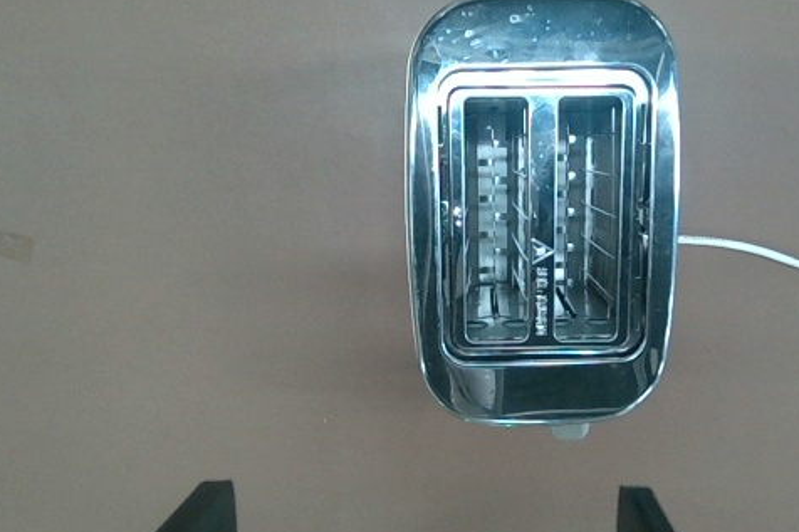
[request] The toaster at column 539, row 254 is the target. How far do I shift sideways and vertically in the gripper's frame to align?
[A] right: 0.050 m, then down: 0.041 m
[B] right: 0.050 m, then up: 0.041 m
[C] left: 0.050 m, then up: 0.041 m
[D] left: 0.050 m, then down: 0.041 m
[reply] B
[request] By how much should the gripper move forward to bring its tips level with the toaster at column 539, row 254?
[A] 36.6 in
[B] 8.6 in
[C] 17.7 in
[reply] B
